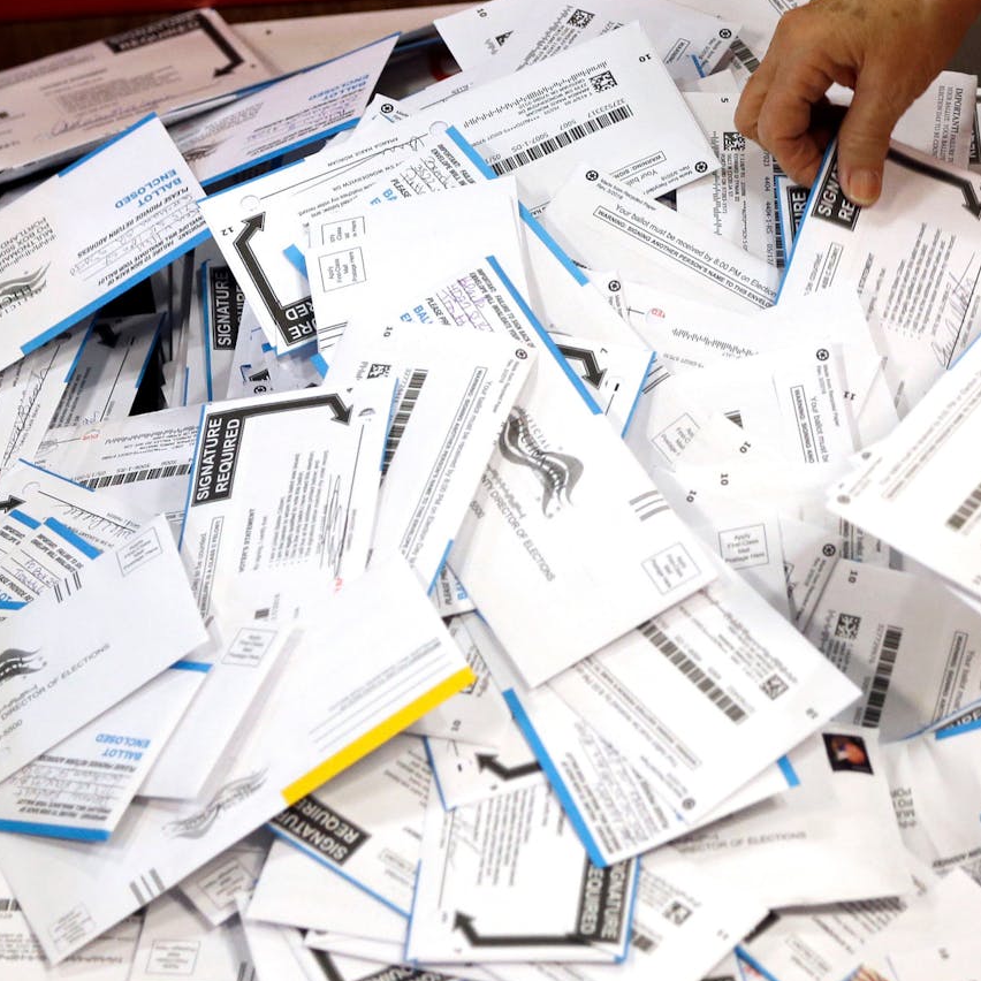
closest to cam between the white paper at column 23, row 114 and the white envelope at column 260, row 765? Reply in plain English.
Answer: Between the white envelope at column 260, row 765 and the white paper at column 23, row 114, the nearer to the camera turns out to be the white envelope.
